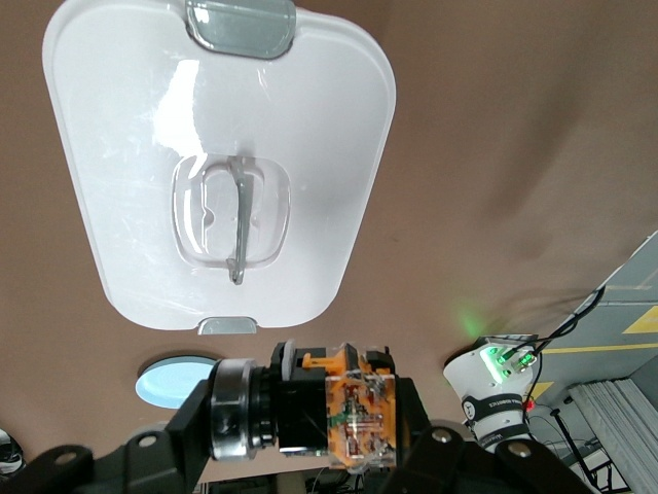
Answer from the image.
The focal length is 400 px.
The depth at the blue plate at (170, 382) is 77.4 cm.
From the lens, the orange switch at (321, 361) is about 14.7 cm away.
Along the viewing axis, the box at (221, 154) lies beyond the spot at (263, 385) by 16.2 cm.
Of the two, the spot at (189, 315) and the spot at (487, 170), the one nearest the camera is the spot at (189, 315).
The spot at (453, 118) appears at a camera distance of 49.0 cm.
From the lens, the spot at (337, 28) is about 25.7 cm away.
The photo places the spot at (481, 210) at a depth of 60.6 cm.
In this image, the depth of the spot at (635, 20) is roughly 44.1 cm.
